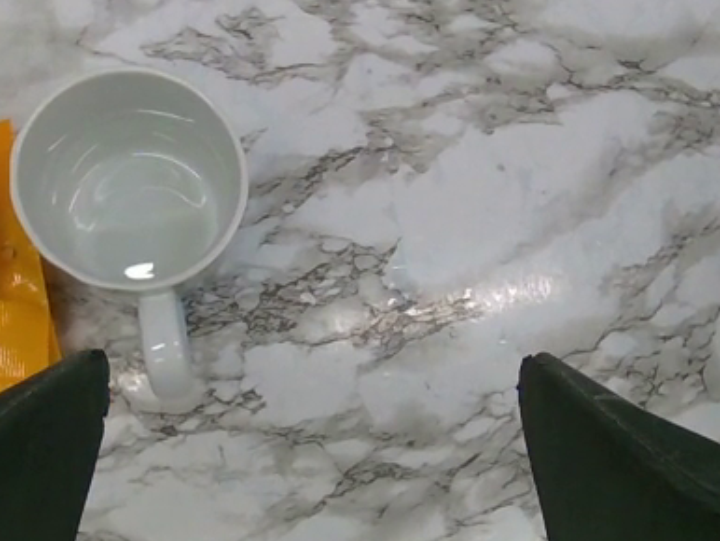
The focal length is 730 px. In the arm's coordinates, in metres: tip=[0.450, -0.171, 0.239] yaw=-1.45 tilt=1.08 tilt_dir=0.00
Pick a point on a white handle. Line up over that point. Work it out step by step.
White handle: at (174, 385)
Spot straight below the gripper: (235, 398)
Gap right in the image ≈ -0.028 m
Gap up in the image ≈ 0.003 m
Image right, in the arm's axes = (cos(yaw), sin(yaw)) = (cos(-1.45), sin(-1.45)) = (0.121, -0.993)
Image up, in the arm's axes = (-sin(yaw), cos(yaw)) = (0.993, 0.121)
Move = gap right * image right + gap up * image up = -0.028 * (0.121, -0.993) + 0.003 * (0.993, 0.121) = (0.000, 0.028) m
Goal = tip + move = (0.450, -0.171) + (0.000, 0.028) = (0.450, -0.143) m
Length of the move = sqrt(0.000^2 + 0.028^2) = 0.028 m
Lined up before the move (within 0.02 m)? 0.028 >= 0.02, so no
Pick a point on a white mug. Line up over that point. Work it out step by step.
White mug: at (127, 166)
Spot straight below the gripper: (235, 398)
Gap right in the image ≈ -0.056 m
Gap up in the image ≈ 0.114 m
Image right, in the arm's axes = (cos(yaw), sin(yaw)) = (cos(-1.45), sin(-1.45)) = (0.121, -0.993)
Image up, in the arm's axes = (-sin(yaw), cos(yaw)) = (0.993, 0.121)
Move = gap right * image right + gap up * image up = -0.056 * (0.121, -0.993) + 0.114 * (0.993, 0.121) = (0.106, 0.069) m
Goal = tip + move = (0.450, -0.171) + (0.106, 0.069) = (0.556, -0.102) m
Length of the move = sqrt(0.106^2 + 0.069^2) = 0.126 m
Lined up before the move (within 0.02 m)? 0.126 >= 0.02, so no
